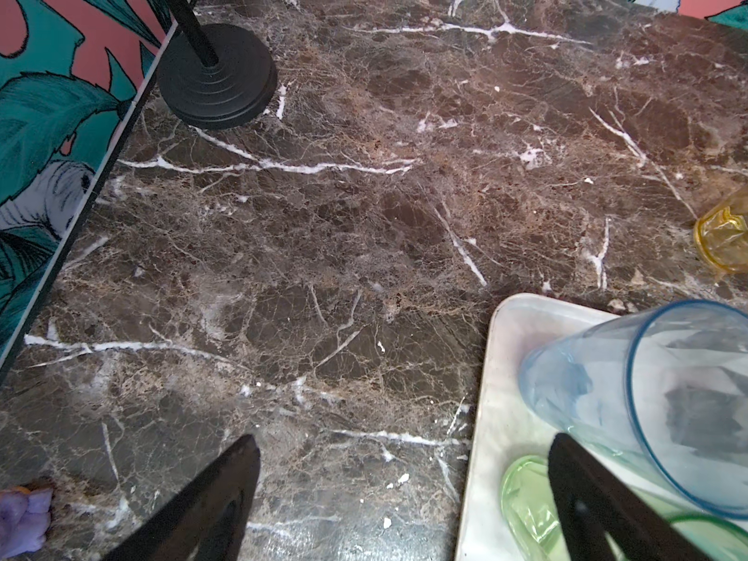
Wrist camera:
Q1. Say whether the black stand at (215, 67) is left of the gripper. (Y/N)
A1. Y.

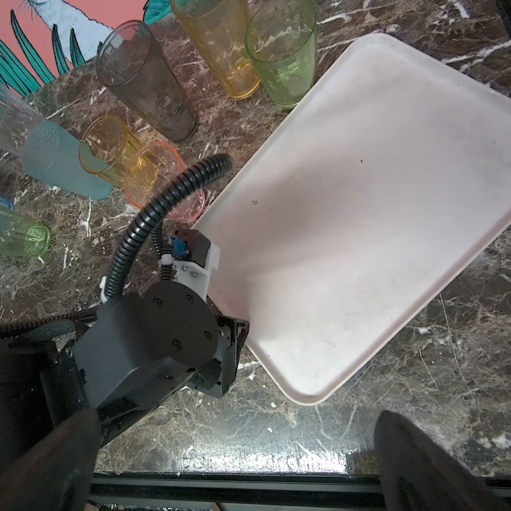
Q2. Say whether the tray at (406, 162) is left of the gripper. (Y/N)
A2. N.

